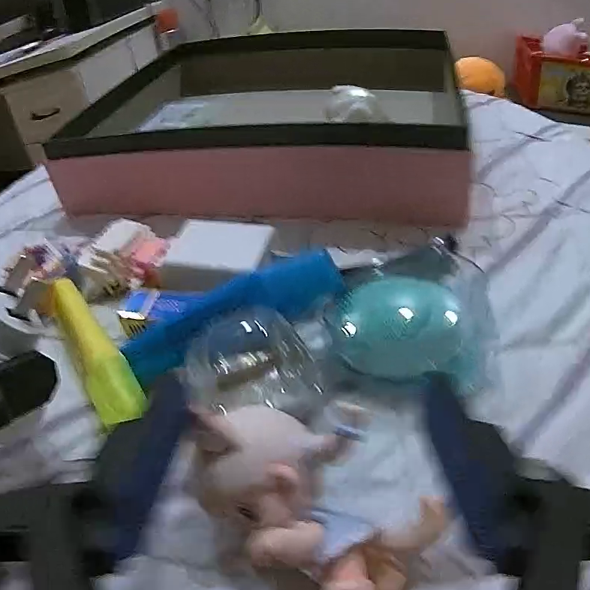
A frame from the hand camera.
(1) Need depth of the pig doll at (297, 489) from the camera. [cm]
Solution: 11.2 centimetres
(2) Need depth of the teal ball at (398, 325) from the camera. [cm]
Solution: 16.5 centimetres
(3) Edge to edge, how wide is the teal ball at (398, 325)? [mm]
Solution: 49 millimetres
